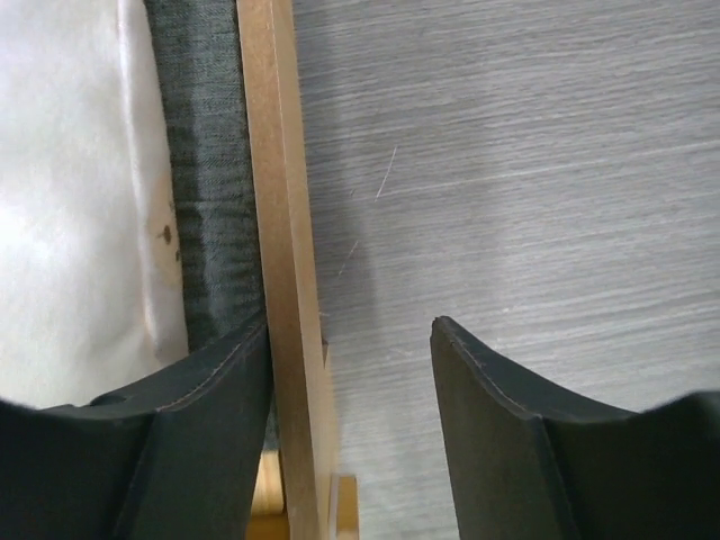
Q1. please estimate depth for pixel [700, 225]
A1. Depth: 9.3 inches.

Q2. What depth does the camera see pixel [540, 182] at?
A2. The depth is 9.1 inches.

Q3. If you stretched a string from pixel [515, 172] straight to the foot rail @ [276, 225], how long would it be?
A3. ~5.9 inches

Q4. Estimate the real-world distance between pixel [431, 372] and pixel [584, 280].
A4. Roughly 3.8 inches.

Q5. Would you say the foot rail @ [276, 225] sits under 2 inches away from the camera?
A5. nope

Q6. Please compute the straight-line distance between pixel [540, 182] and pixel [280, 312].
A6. roughly 6.4 inches

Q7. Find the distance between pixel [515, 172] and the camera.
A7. Its depth is about 9.0 inches.

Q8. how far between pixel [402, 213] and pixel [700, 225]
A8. My estimate is 6.4 inches.

